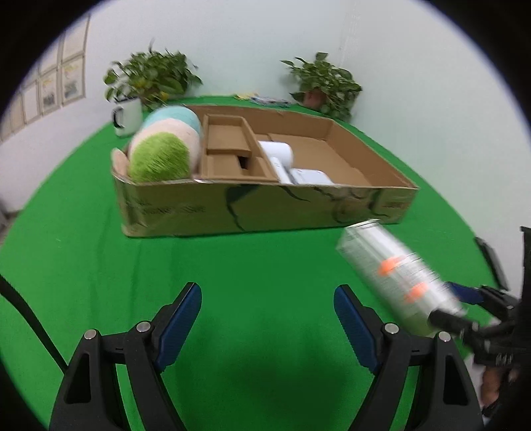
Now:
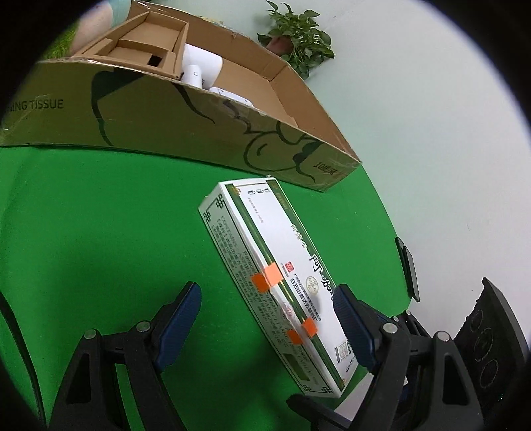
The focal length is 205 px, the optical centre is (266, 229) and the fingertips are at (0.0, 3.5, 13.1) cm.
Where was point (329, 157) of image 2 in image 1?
[393, 195]
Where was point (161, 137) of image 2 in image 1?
[277, 219]
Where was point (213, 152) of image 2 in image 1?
[313, 220]
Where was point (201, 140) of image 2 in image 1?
[304, 214]
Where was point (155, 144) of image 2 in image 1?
[274, 224]
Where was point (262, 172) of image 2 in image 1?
[349, 223]
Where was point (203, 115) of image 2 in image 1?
[302, 199]
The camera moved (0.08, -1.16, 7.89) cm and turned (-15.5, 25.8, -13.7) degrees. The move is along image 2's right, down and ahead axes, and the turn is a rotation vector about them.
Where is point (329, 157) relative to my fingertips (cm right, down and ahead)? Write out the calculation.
In image 1: (393, 195)
Lens distortion: too large to triangulate
Estimated depth ≈ 22.0 cm
Right of the camera ≈ 7.3 cm
Down from the camera ≈ -8.4 cm
Offset = (right, down, depth) − fingertips = (7.3, -8.4, 22.0) − (0.0, 3.5, 13.1) = (7.3, -11.9, 8.9) cm
Is that point where the fingertips would close? no
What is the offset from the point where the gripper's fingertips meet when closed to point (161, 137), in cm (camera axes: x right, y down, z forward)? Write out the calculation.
In image 1: (277, 219)
Lens distortion: too large to triangulate
Estimated depth ≈ 12.7 cm
Right of the camera ≈ -7.9 cm
Down from the camera ≈ -6.8 cm
Offset = (right, down, depth) − fingertips = (-7.9, -6.8, 12.7) − (0.0, 3.5, 13.1) = (-7.9, -10.3, -0.4) cm
Is that point where the fingertips would close? no
